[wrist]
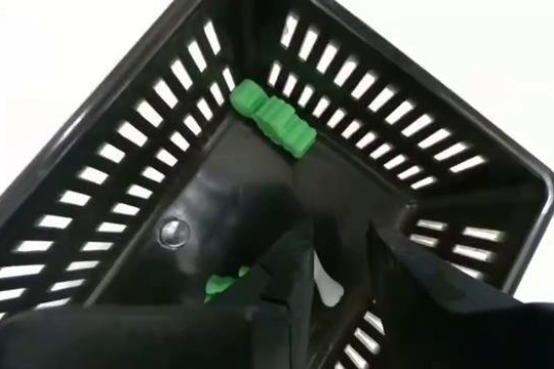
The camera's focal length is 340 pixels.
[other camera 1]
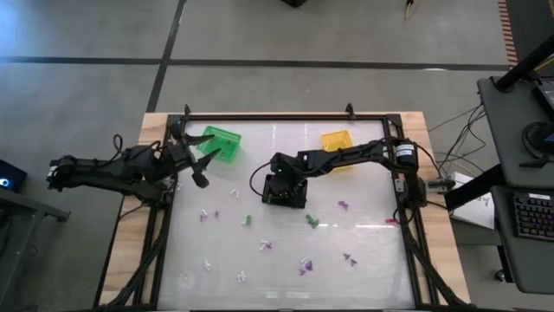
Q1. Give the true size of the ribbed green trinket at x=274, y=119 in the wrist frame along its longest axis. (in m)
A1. 0.035

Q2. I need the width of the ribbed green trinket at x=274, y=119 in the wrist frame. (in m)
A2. 0.014

